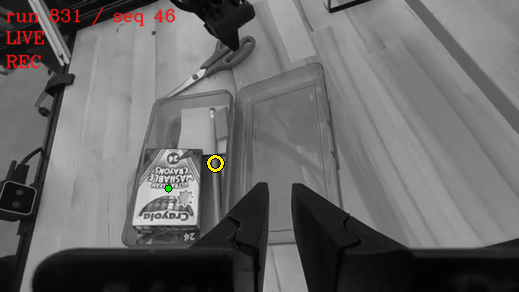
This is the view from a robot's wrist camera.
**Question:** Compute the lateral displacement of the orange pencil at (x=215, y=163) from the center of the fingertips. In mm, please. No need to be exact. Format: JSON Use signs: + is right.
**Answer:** {"right_mm": -68}

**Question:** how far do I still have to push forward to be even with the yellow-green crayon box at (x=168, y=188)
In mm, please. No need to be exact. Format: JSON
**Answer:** {"estimate_mm": 183}

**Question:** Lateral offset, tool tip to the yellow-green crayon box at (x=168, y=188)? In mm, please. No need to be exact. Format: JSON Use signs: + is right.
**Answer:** {"right_mm": -118}

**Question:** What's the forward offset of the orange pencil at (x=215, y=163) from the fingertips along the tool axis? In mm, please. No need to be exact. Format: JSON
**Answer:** {"estimate_mm": 224}

